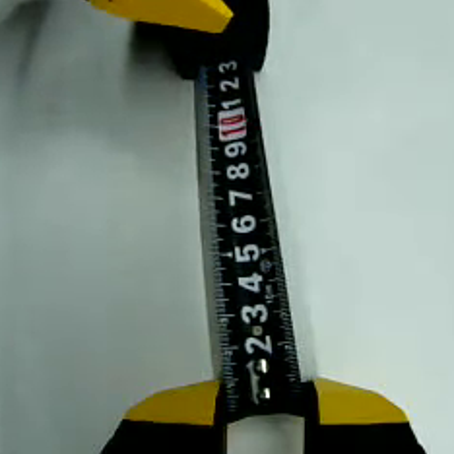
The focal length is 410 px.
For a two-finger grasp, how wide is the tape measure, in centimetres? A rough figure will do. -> 2
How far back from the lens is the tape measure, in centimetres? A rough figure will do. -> 11
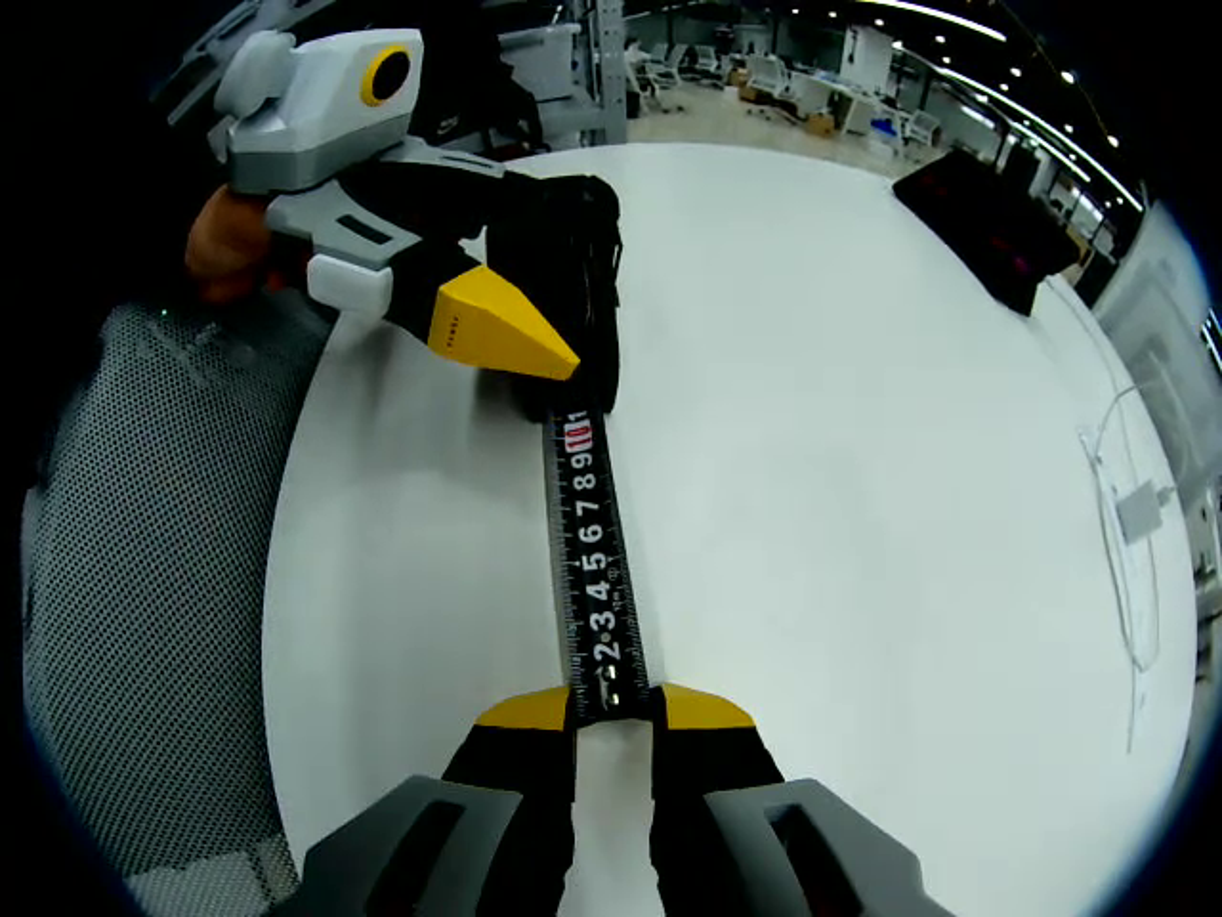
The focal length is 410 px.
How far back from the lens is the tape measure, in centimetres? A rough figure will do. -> 12
